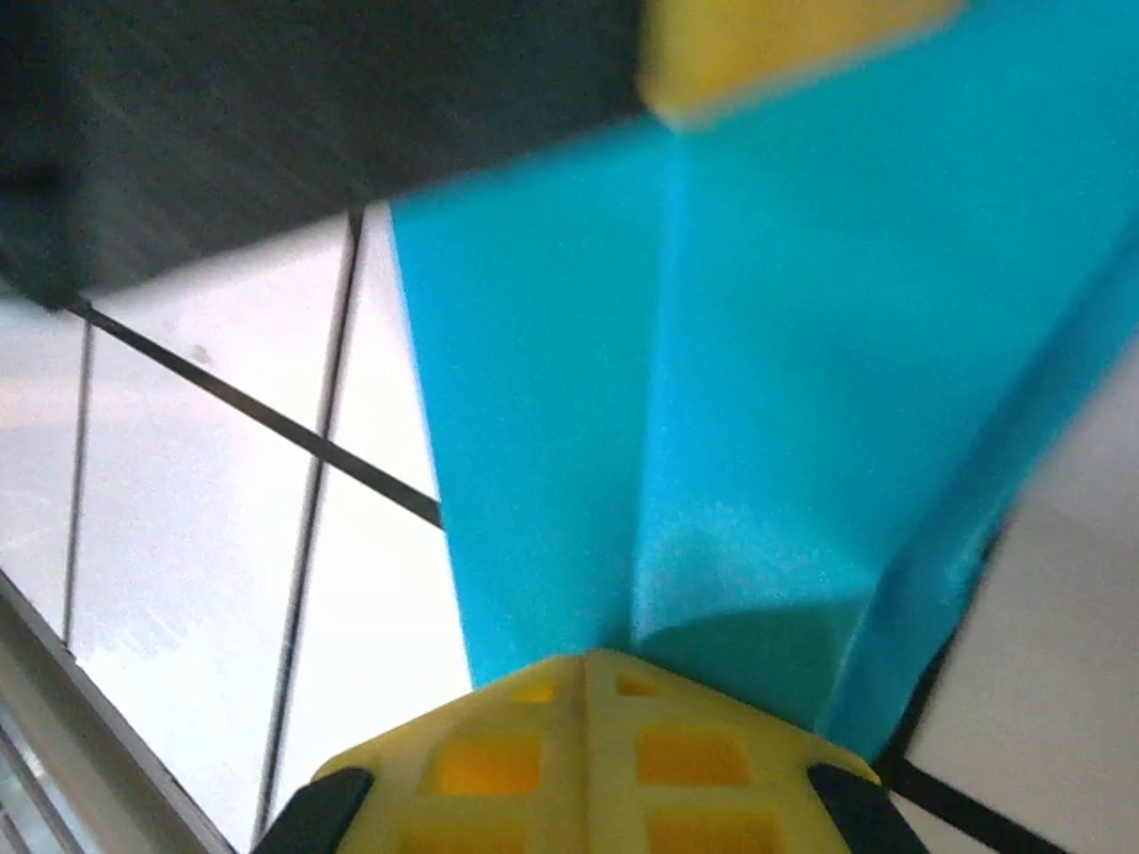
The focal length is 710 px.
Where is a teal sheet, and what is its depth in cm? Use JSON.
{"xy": [753, 365], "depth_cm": 7.4}
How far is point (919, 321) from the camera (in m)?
0.065
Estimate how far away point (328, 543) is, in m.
0.129
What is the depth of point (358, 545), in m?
0.124
